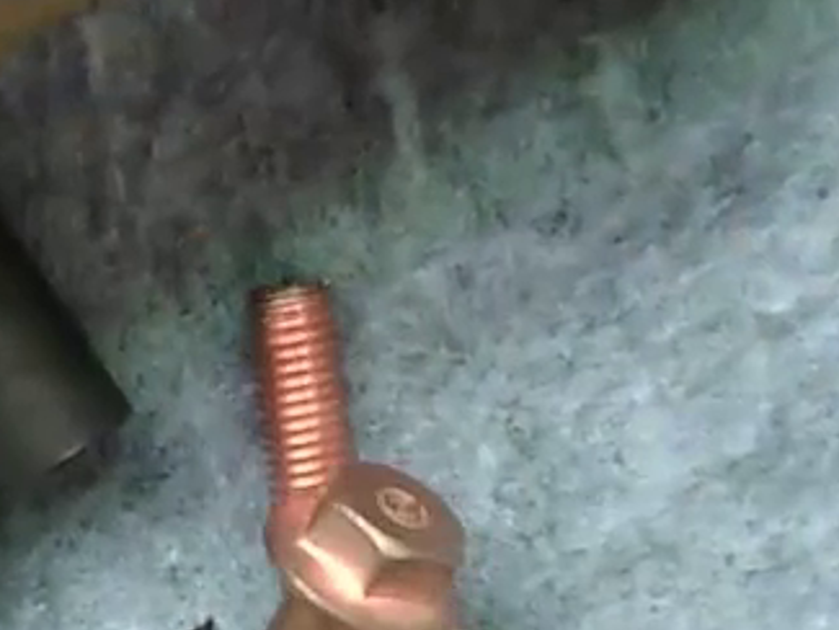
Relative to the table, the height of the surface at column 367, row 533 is 0.020 m.
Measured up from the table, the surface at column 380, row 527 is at 0.019 m.
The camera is 0.126 m above the table.
